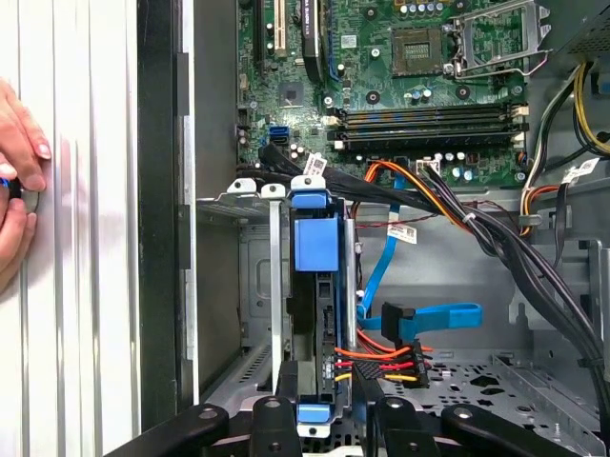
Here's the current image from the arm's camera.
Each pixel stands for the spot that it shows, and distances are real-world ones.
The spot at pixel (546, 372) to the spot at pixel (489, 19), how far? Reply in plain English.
The distance separating the spot at pixel (546, 372) and the spot at pixel (489, 19) is roughly 292 millimetres.
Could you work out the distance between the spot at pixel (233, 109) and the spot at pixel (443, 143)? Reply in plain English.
The distance separating the spot at pixel (233, 109) and the spot at pixel (443, 143) is roughly 177 millimetres.
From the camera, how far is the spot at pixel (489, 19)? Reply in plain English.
From where the picture was taken, the spot at pixel (489, 19) is about 315 millimetres away.
